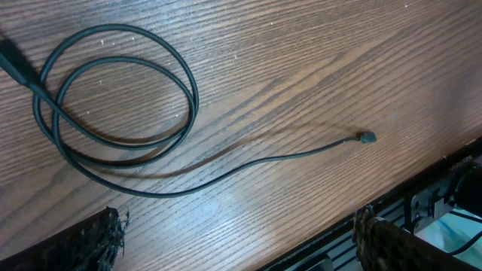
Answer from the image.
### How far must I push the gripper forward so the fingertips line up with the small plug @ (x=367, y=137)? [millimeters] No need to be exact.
180 millimeters

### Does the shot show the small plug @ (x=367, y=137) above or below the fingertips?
above

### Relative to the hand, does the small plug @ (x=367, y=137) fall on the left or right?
right

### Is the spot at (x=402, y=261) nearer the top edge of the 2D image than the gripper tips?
no

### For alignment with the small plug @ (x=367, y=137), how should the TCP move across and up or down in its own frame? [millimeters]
144 millimeters right, 52 millimeters down

